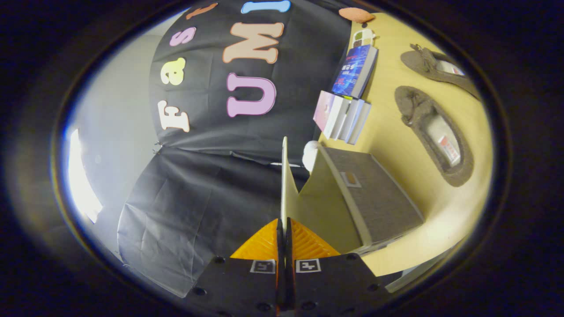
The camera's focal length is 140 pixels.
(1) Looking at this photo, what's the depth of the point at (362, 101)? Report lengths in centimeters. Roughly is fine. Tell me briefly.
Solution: The point at (362, 101) sits about 36 cm away.
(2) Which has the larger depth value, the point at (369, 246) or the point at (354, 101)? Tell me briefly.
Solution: That would be the point at (354, 101).
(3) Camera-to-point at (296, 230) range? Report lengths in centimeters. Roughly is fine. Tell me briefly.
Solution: Around 11 cm.
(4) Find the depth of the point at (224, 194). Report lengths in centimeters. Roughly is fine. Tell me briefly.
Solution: That's 80 cm.
